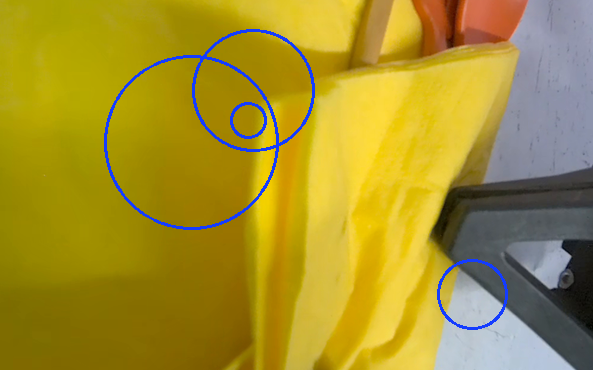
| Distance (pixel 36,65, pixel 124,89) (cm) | 1.2 |
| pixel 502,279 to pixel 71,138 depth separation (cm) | 4.0 |
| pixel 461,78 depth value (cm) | 10.7 |
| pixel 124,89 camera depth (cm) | 7.0 |
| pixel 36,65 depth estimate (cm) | 6.4 |
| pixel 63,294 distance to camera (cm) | 6.9 |
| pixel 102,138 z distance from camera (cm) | 6.9 |
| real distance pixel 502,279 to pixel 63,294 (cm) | 10.2 |
